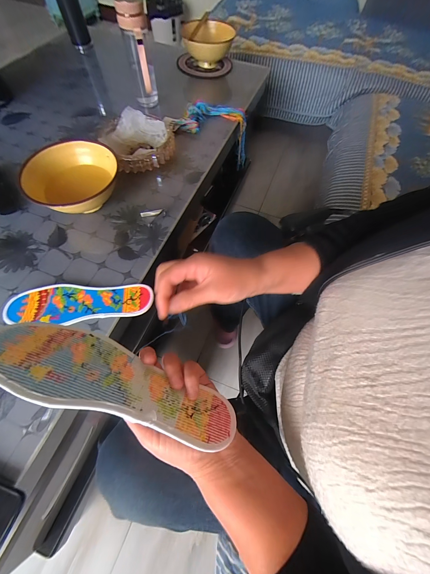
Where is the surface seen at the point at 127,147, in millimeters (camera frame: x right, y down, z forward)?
(-228, -362, 607)

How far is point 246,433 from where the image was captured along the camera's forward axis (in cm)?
35.3

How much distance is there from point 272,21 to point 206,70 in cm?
111.6

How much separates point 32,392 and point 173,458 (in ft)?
0.43

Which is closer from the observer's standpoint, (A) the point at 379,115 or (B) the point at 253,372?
(B) the point at 253,372

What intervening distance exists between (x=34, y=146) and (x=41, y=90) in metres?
0.24

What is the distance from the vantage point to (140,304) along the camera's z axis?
41.2 centimetres

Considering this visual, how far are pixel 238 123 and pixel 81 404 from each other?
2.621 ft

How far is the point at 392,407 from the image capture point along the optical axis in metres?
0.16

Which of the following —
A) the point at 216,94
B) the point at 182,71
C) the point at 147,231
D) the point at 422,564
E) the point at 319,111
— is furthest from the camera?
the point at 319,111

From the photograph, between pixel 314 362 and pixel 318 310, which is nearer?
pixel 314 362

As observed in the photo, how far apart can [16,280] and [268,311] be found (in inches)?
18.87

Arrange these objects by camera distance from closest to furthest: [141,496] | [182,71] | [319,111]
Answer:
1. [141,496]
2. [182,71]
3. [319,111]

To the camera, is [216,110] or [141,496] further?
[216,110]

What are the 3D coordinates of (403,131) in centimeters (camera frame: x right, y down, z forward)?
(70.8, -58.6, 87.7)

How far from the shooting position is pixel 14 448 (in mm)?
327

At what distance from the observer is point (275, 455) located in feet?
1.08

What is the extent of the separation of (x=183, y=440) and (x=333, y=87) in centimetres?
169.6

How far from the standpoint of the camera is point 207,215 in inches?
36.35

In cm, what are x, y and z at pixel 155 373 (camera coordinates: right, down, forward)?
(-6.2, 9.1, 24.6)

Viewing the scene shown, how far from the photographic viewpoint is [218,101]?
3.042ft

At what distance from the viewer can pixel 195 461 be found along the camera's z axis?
211 mm

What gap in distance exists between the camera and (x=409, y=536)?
5.09 inches
